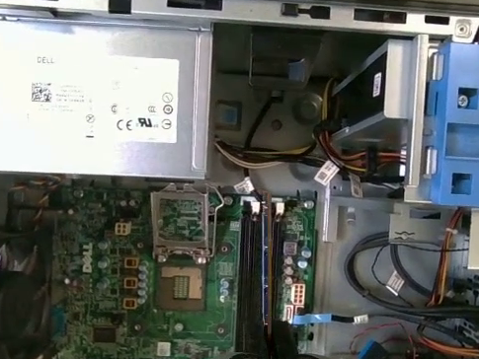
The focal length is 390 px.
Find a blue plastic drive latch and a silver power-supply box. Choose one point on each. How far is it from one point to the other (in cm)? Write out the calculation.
Blue plastic drive latch: pixel (473, 104), depth ≈ 19.7 cm
Silver power-supply box: pixel (83, 99), depth ≈ 19.9 cm
Gap across the image ≈ 19.9 cm
Depth gap = 19.9 - 19.7 = 0.2 cm
Distance = √(gap across the image² + depth gap²) = √(19.9² + 0.2²) = 19.9 cm
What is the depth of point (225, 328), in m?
0.355
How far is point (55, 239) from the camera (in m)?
0.343
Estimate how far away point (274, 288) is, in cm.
35.0
